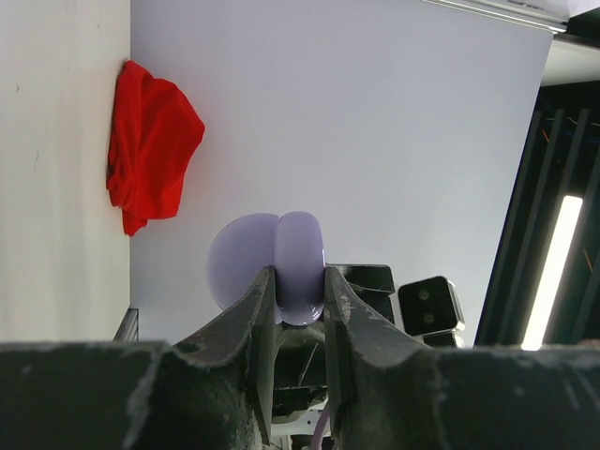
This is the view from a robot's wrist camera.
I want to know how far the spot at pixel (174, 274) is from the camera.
79.0 centimetres

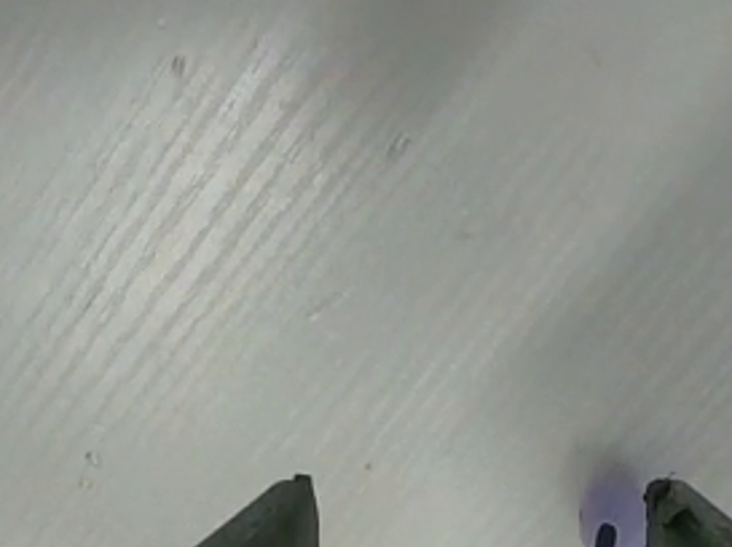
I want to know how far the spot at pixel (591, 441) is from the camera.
19.7 centimetres

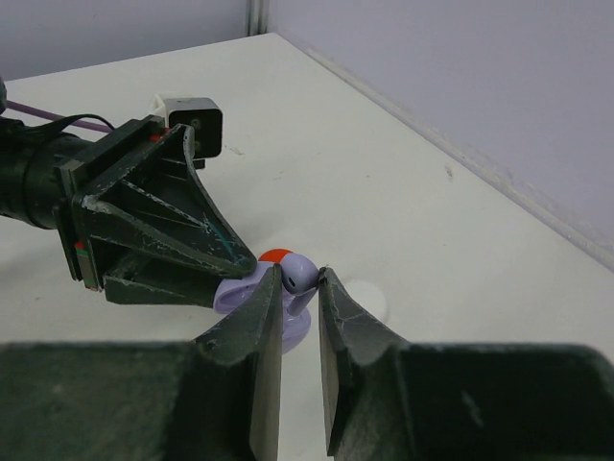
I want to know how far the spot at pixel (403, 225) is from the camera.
44.1 centimetres

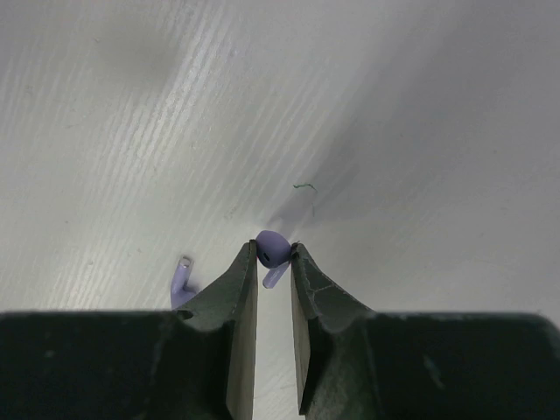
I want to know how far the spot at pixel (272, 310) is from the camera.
18.7 centimetres

